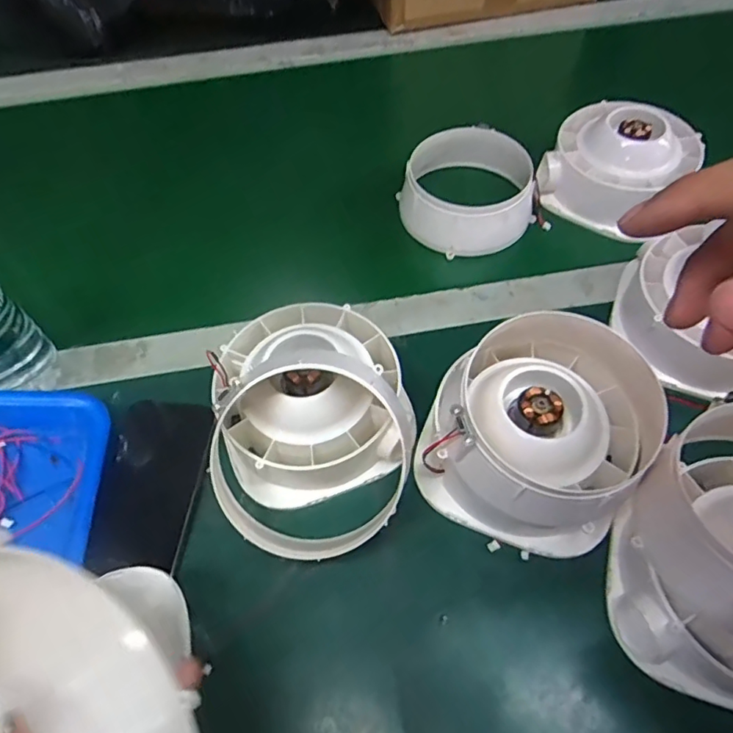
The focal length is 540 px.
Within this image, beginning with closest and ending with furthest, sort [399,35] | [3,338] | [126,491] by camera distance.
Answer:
[3,338] → [126,491] → [399,35]

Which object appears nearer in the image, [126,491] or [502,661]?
[502,661]

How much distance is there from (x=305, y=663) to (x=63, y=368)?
300 mm

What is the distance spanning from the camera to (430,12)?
674mm

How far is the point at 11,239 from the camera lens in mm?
860

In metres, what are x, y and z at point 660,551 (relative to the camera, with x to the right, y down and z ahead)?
(0.161, 0.101, 0.296)

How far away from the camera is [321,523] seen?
371 millimetres

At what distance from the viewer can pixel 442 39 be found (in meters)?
0.70

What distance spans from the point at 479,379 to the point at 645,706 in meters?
0.21

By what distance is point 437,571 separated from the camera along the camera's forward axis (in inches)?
13.95

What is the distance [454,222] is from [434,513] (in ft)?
0.84

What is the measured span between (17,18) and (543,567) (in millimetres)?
914

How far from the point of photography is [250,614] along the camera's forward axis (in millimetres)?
349

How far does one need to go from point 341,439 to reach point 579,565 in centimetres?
17.3

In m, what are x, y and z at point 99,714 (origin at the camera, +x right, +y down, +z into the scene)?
(-0.099, 0.129, 0.200)

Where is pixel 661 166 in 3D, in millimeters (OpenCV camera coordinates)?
(270, -183, 495)

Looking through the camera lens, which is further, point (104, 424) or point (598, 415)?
point (104, 424)

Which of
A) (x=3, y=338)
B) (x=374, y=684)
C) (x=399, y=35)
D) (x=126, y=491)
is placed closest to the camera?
(x=374, y=684)

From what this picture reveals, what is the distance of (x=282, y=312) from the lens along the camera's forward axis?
1.320 feet

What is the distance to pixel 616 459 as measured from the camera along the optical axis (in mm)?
379

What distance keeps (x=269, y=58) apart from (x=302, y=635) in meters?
0.65

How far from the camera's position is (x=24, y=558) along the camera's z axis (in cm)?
18.0

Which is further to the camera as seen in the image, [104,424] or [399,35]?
[399,35]
